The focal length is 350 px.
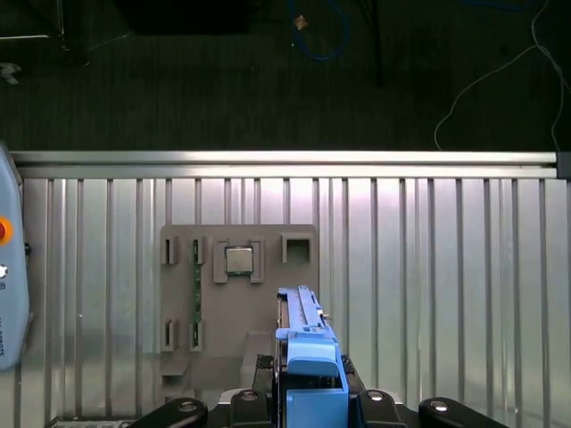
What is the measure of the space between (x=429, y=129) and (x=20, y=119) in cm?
152.7

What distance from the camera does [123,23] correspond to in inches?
51.44

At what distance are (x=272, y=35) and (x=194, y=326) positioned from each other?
1208 millimetres

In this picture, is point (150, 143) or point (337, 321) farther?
point (150, 143)

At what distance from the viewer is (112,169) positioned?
18.60 inches

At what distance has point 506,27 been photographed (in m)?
1.348

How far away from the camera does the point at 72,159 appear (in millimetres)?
470

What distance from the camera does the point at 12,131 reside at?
1293 mm

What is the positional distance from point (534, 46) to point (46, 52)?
1.856m

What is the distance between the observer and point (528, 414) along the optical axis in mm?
478

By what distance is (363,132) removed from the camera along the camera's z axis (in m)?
1.320

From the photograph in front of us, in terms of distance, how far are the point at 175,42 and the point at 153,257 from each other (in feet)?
3.701

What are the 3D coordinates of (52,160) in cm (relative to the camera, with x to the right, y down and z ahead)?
(-31.3, -7.8, 46.9)

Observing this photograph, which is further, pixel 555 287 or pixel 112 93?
pixel 112 93

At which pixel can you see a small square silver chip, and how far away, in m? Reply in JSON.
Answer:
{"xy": [238, 260], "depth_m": 0.453}

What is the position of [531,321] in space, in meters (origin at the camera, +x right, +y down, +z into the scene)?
(0.339, 0.143, 0.482)

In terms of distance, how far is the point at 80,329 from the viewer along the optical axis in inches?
18.36
